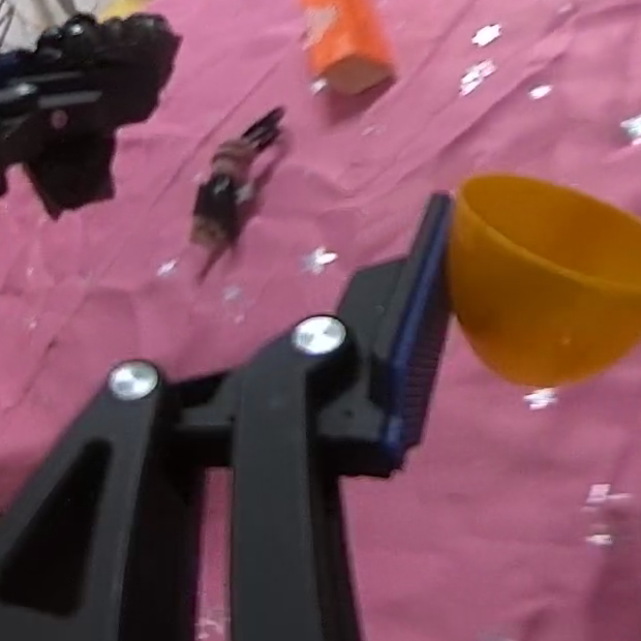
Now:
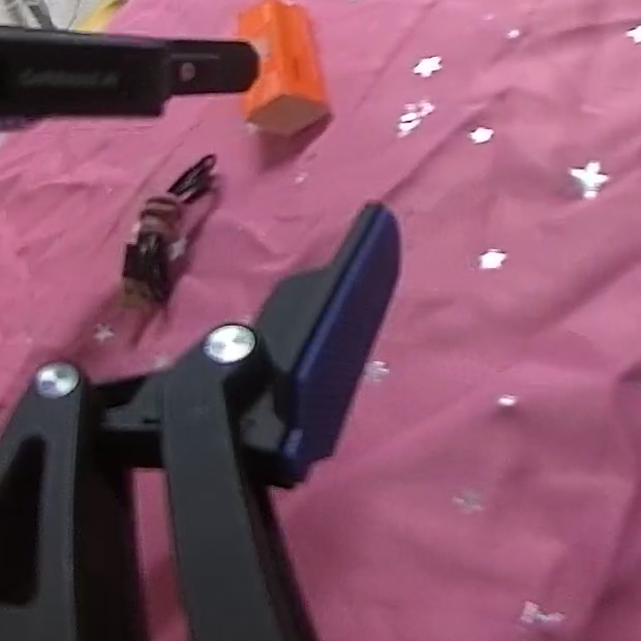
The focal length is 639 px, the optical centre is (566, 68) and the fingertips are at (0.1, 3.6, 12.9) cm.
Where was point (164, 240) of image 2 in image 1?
[234, 183]
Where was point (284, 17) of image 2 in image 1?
out of view
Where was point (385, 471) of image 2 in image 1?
[457, 377]
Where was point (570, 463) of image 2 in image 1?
[632, 360]
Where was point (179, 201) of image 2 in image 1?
[249, 147]
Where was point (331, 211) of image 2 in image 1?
[401, 157]
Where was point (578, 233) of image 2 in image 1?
[631, 170]
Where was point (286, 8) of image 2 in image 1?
out of view
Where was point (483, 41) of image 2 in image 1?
[537, 15]
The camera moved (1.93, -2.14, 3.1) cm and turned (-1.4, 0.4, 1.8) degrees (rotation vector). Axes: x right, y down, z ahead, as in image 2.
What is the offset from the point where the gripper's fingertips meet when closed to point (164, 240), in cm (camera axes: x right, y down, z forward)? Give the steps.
In image 1: (234, 183)
Lens distortion: too large to triangulate
Estimated depth ≈ 21.1 cm
Right of the camera ≈ -16.1 cm
Down from the camera ≈ 6.9 cm
Offset = (right, down, depth) − fingertips = (-16.1, 6.9, 21.1) − (0.1, 3.6, 12.9) = (-16.2, 3.3, 8.2) cm
Between the fingers? no
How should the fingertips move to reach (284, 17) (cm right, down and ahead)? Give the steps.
In image 1: out of view, so can't triangulate
Estimated depth ≈ 30.3 cm
Right of the camera ≈ -14.4 cm
Down from the camera ≈ -2.6 cm
Offset = (right, down, depth) − fingertips = (-14.4, -2.6, 30.3) − (0.1, 3.6, 12.9) = (-14.5, -6.2, 17.4) cm
Between the fingers? no
